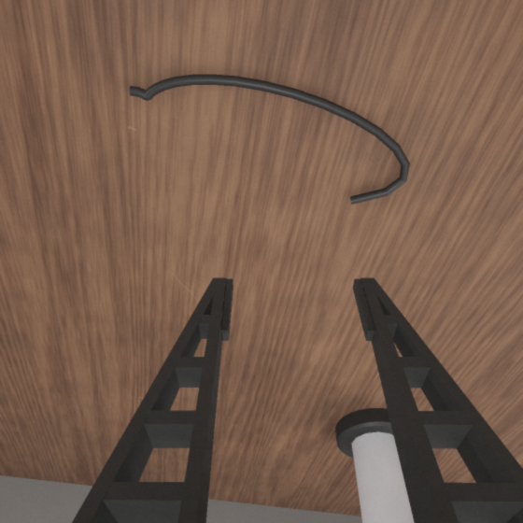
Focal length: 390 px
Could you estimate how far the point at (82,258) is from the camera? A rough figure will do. 334 mm
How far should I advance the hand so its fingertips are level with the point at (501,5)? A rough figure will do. 156 mm
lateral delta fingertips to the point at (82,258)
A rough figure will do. Left by 163 mm
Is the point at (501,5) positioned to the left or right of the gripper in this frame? Right
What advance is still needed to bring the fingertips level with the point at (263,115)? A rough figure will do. 159 mm
